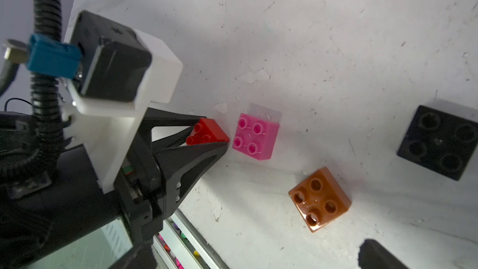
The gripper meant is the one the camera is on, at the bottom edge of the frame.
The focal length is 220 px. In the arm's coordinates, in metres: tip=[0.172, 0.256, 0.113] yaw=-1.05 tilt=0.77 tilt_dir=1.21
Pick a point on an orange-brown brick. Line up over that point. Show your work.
Orange-brown brick: pixel (319, 198)
Where the gripper would land: (310, 213)
Error right in the picture ≈ 0.006 m
Error up in the picture ≈ 0.010 m
Picture right, in the arm's axes = (cos(yaw), sin(yaw)) = (cos(-1.05), sin(-1.05)) = (0.498, -0.867)
Picture up, in the arm's axes = (-sin(yaw), cos(yaw)) = (0.867, 0.498)
Move = error right × picture right + error up × picture up = 0.006 × (0.498, -0.867) + 0.010 × (0.867, 0.498) = (0.012, 0.000) m
Target = tip + move = (0.172, 0.256) + (0.012, 0.000) = (0.184, 0.256) m
Distance to move = √(0.012² + 0.000²) = 0.012 m
Already lined up (within 0.02 m)? 0.012 < 0.02, so yes
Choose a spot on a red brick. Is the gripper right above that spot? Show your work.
Red brick: pixel (207, 133)
Where the gripper would land: (310, 213)
Error right in the picture ≈ -0.100 m
Error up in the picture ≈ 0.057 m
Picture right, in the arm's axes = (cos(yaw), sin(yaw)) = (cos(-1.05), sin(-1.05)) = (0.498, -0.867)
Picture up, in the arm's axes = (-sin(yaw), cos(yaw)) = (0.867, 0.498)
Move = error right × picture right + error up × picture up = -0.100 × (0.498, -0.867) + 0.057 × (0.867, 0.498) = (0.000, 0.115) m
Target = tip + move = (0.172, 0.256) + (0.000, 0.115) = (0.172, 0.371) m
Distance to move = √(0.000² + 0.115²) = 0.115 m
Lined up (within 0.02 m)? 0.115 ≥ 0.02, so no
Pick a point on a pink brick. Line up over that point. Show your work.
Pink brick: pixel (255, 136)
Where the gripper would land: (310, 213)
Error right in the picture ≈ -0.047 m
Error up in the picture ≈ 0.053 m
Picture right, in the arm's axes = (cos(yaw), sin(yaw)) = (cos(-1.05), sin(-1.05)) = (0.498, -0.867)
Picture up, in the arm's axes = (-sin(yaw), cos(yaw)) = (0.867, 0.498)
Move = error right × picture right + error up × picture up = -0.047 × (0.498, -0.867) + 0.053 × (0.867, 0.498) = (0.023, 0.067) m
Target = tip + move = (0.172, 0.256) + (0.023, 0.067) = (0.195, 0.323) m
Distance to move = √(0.023² + 0.067²) = 0.071 m
Already lined up (within 0.02 m)? 0.071 ≥ 0.02, so no
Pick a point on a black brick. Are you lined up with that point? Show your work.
Black brick: pixel (440, 142)
Where the gripper would land: (310, 213)
Error right in the picture ≈ 0.075 m
Error up in the picture ≈ 0.047 m
Picture right, in the arm's axes = (cos(yaw), sin(yaw)) = (cos(-1.05), sin(-1.05)) = (0.498, -0.867)
Picture up, in the arm's axes = (-sin(yaw), cos(yaw)) = (0.867, 0.498)
Move = error right × picture right + error up × picture up = 0.075 × (0.498, -0.867) + 0.047 × (0.867, 0.498) = (0.078, -0.042) m
Target = tip + move = (0.172, 0.256) + (0.078, -0.042) = (0.250, 0.214) m
Distance to move = √(0.078² + (-0.042)²) = 0.089 m
Lined up (within 0.02 m)? 0.089 ≥ 0.02, so no
